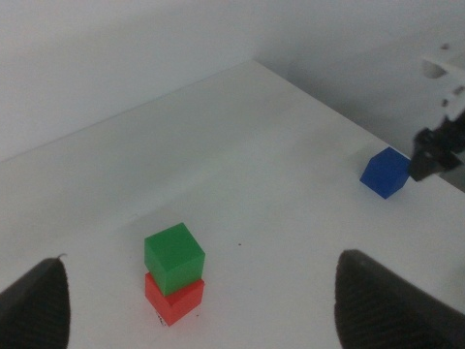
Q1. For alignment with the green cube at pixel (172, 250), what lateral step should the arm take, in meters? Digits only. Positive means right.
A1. -0.019

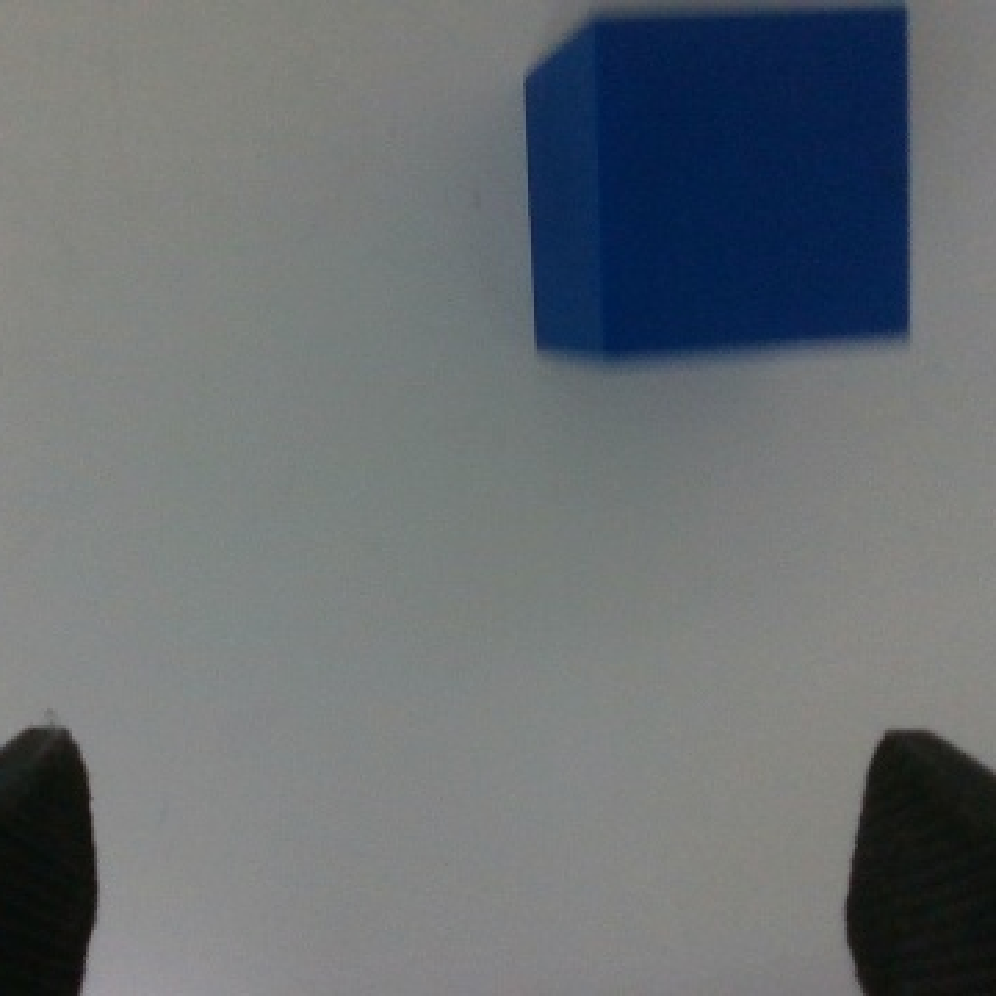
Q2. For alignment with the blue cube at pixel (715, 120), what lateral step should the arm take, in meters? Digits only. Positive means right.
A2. +0.041

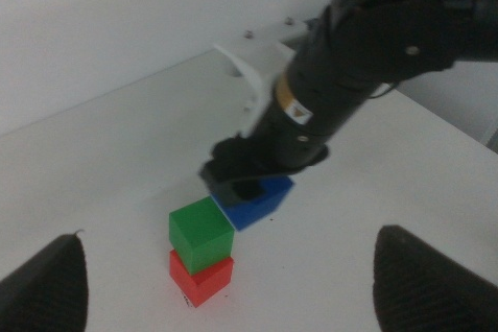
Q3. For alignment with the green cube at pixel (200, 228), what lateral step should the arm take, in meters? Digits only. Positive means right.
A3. -0.017

